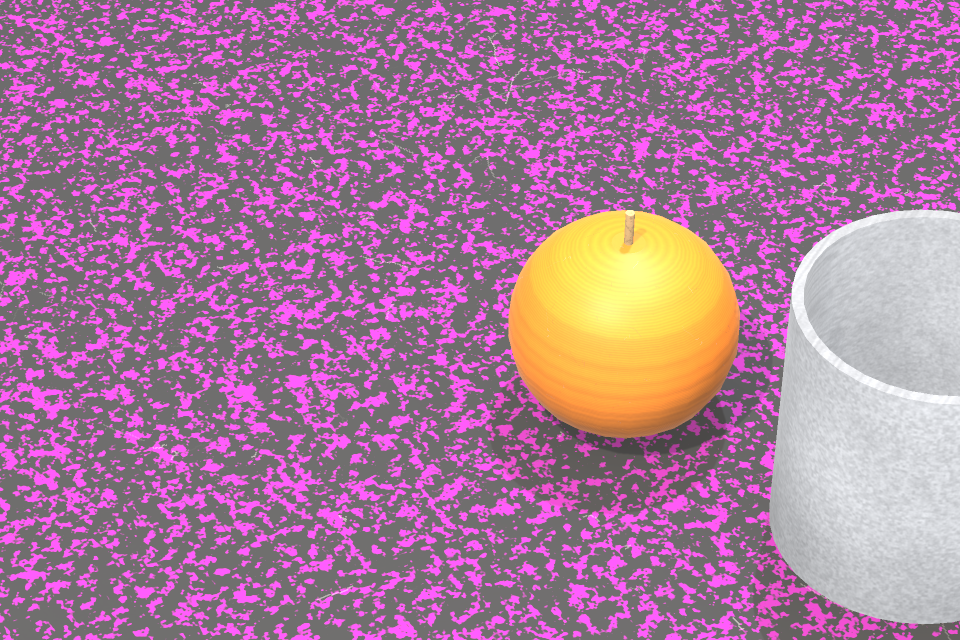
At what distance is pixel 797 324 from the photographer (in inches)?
30.88

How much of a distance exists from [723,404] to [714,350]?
4.2 cm

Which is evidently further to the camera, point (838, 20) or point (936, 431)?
point (838, 20)

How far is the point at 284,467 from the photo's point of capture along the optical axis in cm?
85.4

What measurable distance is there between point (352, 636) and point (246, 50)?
0.254 metres

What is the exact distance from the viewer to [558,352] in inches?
32.73

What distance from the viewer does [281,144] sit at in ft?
3.148

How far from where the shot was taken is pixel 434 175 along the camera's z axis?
3.114 feet

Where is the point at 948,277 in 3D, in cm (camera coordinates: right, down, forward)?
(12.3, -1.1, 82.8)

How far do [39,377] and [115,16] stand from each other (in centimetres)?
17.1

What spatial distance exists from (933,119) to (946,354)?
0.147 metres

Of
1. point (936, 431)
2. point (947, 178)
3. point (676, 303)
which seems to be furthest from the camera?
point (947, 178)

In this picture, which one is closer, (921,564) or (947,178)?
(921,564)

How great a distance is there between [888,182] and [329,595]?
9.34 inches

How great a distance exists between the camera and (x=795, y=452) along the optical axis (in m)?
0.804

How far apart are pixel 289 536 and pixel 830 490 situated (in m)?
0.144

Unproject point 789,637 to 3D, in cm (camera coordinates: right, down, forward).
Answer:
(7.9, 8.1, 80.9)

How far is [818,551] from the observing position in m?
0.812

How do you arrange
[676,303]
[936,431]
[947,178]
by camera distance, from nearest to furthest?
[936,431]
[676,303]
[947,178]

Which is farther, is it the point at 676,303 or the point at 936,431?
the point at 676,303

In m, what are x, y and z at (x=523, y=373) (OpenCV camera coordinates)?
(0.012, 0.014, 0.848)

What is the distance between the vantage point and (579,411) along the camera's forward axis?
83.9 cm

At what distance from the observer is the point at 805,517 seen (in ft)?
2.660
